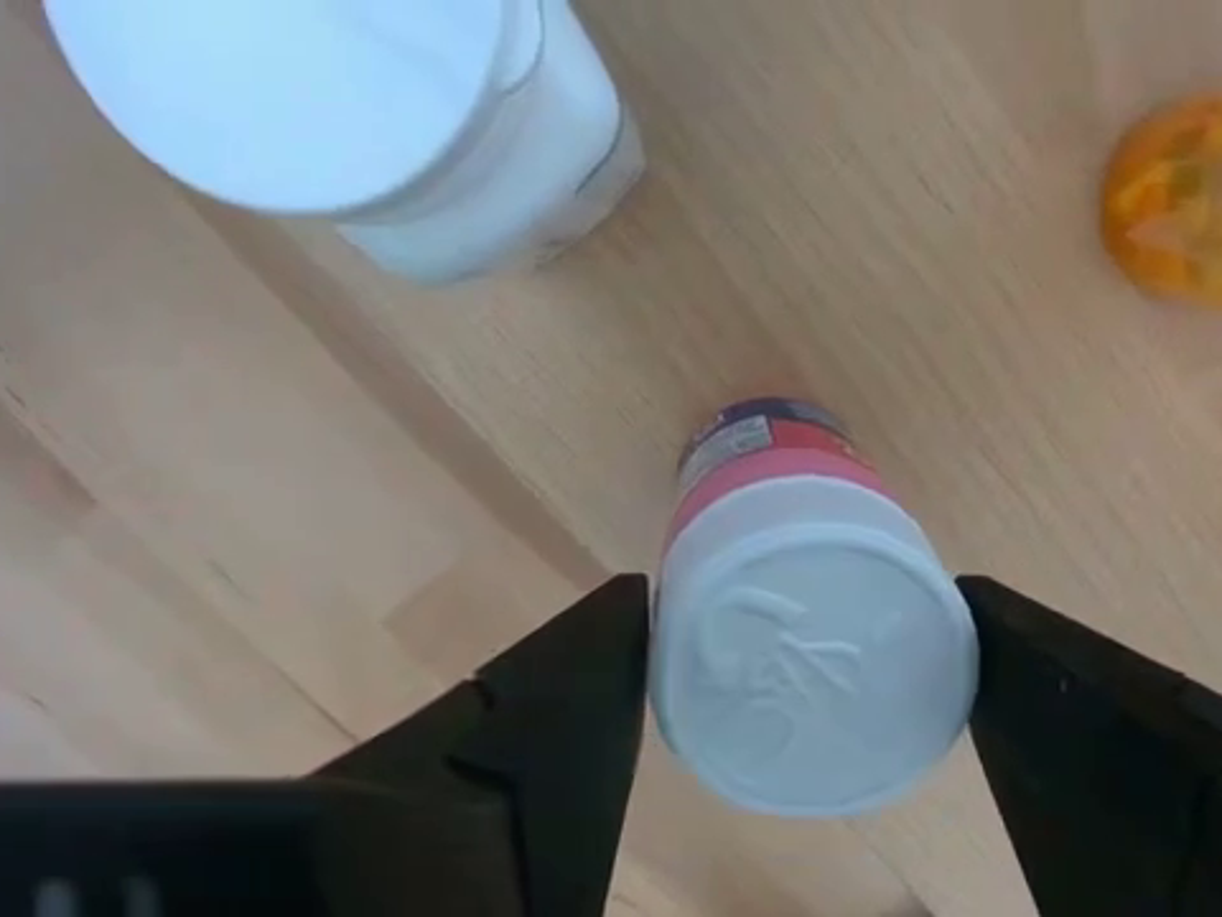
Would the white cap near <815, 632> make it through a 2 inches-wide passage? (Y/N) Y
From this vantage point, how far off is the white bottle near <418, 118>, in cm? approximately 7.2 centimeters
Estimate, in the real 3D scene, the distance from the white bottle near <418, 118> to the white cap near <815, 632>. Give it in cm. approximately 6.3 centimeters
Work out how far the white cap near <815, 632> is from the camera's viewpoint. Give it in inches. approximately 3.5 inches
